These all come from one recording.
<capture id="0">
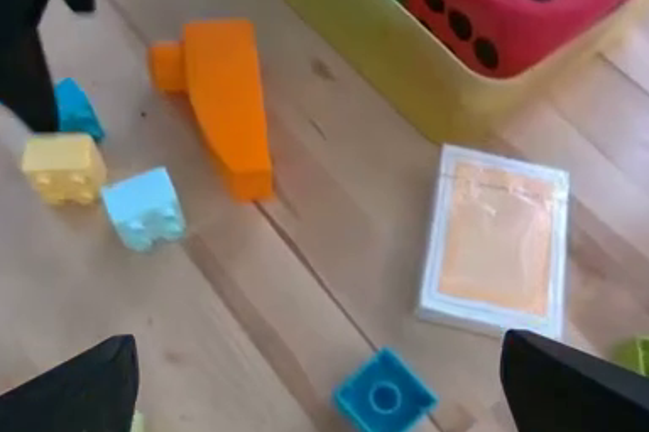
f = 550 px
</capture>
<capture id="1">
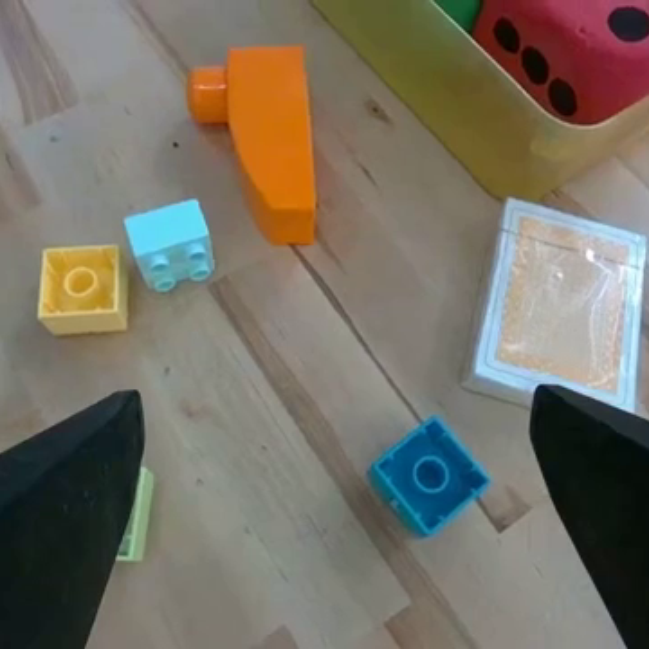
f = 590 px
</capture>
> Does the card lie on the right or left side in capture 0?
Right
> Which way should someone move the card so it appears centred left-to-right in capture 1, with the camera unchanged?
Left
